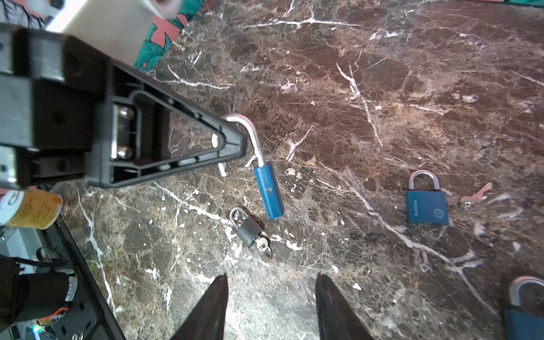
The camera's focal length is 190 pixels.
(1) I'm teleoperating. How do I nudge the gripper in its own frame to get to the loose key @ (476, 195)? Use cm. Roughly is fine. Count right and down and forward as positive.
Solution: (24, 3, 12)
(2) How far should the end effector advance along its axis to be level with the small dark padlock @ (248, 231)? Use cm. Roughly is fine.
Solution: 15
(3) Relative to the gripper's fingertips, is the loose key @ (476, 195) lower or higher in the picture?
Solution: higher
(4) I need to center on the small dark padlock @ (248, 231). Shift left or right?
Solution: left
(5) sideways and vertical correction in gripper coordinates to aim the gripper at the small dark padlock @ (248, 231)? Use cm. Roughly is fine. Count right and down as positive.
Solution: (-3, 10)
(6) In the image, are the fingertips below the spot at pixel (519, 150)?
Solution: yes
